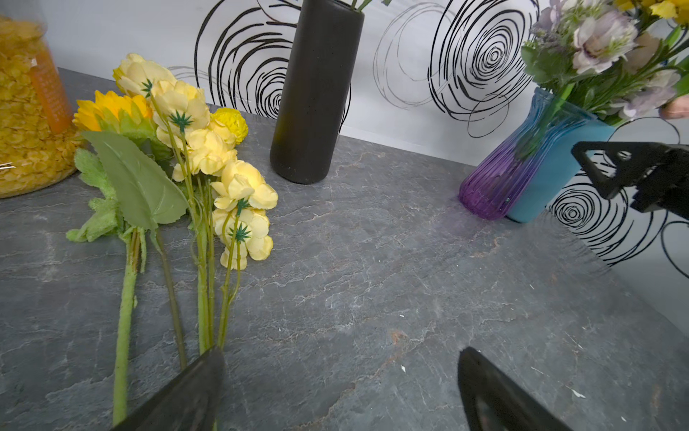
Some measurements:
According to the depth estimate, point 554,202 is 28.2 in from the camera.
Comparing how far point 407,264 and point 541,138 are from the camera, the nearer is point 407,264.
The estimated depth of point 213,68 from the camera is 18.1 in.
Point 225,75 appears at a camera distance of 18.6 in.
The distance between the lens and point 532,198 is 20.0 in.
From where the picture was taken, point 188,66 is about 17.7 in away.
